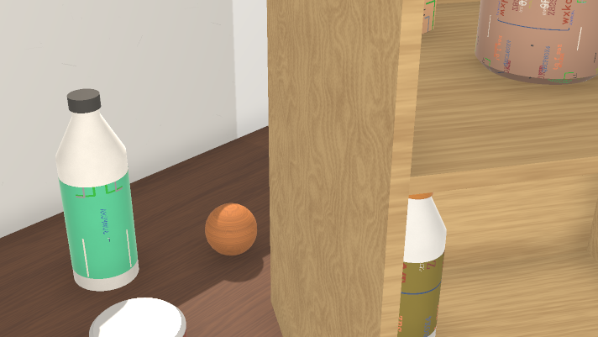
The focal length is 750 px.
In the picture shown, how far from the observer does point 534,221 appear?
78.0 cm

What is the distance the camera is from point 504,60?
0.476 m

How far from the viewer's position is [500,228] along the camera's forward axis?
0.773m

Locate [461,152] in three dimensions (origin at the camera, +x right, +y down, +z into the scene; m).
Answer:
(0.083, -0.008, 0.388)

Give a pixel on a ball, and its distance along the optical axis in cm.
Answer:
[231,229], 78.6 cm

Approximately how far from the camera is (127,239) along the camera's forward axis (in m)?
0.753

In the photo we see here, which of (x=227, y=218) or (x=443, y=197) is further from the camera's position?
(x=227, y=218)

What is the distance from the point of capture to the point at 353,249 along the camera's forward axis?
1.433ft

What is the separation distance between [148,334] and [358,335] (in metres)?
0.264

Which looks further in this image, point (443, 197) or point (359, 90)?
point (443, 197)

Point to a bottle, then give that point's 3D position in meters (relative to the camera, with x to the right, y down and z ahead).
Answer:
(96, 197), at (-0.194, 0.028, 0.712)

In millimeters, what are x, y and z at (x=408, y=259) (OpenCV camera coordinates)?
(90, 74, 622)

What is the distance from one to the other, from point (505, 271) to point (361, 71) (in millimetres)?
460

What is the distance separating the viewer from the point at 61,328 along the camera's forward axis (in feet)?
2.322

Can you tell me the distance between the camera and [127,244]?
2.478 feet

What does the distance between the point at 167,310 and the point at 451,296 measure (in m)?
0.275

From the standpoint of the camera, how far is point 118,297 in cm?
75.0

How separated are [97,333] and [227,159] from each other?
420mm
